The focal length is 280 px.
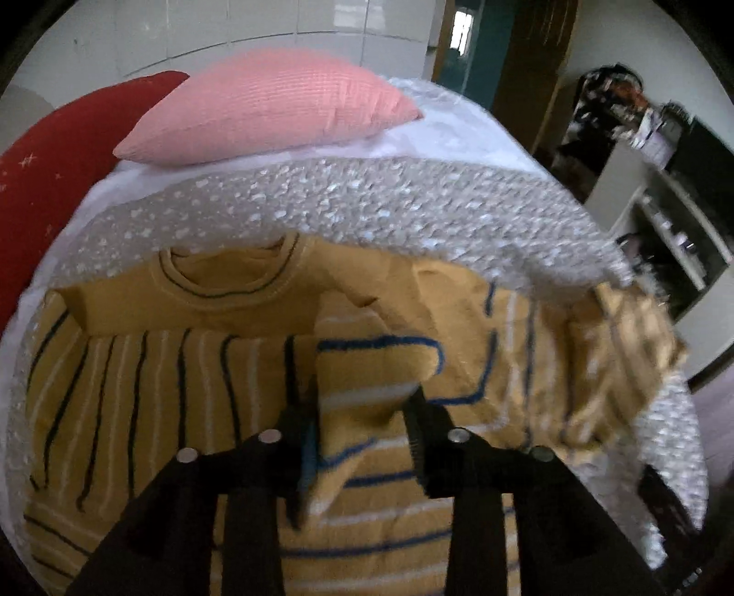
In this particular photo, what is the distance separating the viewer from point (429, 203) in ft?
0.98

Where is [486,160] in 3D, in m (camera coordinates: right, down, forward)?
(0.220, -0.266, 0.423)

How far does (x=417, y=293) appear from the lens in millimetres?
195

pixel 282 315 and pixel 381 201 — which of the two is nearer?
pixel 282 315

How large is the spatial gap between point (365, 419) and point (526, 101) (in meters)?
2.88

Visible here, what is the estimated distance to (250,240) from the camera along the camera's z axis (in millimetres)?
245

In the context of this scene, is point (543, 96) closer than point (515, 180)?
No

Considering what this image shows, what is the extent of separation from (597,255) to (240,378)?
43.5cm

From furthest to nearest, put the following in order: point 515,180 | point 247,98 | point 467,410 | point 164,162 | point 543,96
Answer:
point 543,96, point 515,180, point 164,162, point 247,98, point 467,410

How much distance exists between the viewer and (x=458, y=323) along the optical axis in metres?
0.19

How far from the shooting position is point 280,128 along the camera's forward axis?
297 millimetres

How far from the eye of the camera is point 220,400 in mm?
142

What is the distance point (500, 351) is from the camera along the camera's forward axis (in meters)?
0.18

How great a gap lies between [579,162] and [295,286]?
7.161 feet

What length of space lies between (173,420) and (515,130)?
2.95m

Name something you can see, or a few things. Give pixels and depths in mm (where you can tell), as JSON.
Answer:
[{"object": "pink pillow", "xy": [270, 110], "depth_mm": 270}, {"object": "sweater", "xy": [192, 366], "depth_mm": 152}, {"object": "red pillow", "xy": [50, 169]}]

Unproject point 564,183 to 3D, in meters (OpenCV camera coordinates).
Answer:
(1.482, -0.924, 1.549)

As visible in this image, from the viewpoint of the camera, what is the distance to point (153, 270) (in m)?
0.20
